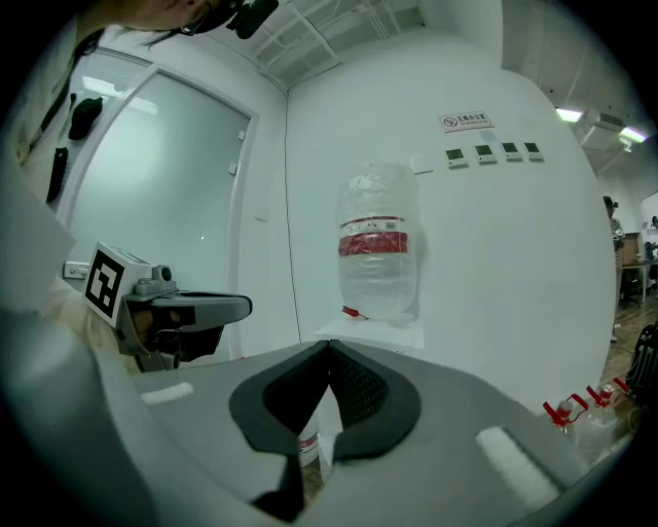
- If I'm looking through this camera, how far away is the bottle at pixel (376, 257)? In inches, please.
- 16.1 inches
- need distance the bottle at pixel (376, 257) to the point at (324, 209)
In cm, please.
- 50.6 centimeters
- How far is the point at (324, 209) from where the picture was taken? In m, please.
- 0.808 meters
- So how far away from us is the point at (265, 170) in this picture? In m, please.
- 1.059 meters
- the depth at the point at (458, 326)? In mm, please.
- 454 millimeters
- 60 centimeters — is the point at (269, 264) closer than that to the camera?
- No
